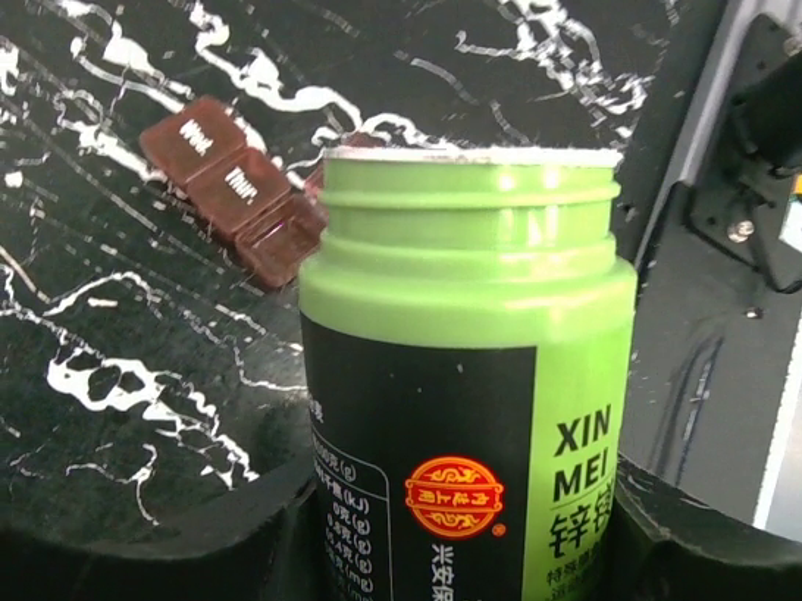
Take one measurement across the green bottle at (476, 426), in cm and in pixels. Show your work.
Actual span ≈ 4.4 cm
Endpoints: (311, 424), (618, 428)
Span in pixels = √((618 − 311)² + (428 − 424)²) = 307 px
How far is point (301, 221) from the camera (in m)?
0.268
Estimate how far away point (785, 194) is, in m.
0.395
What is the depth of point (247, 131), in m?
0.284
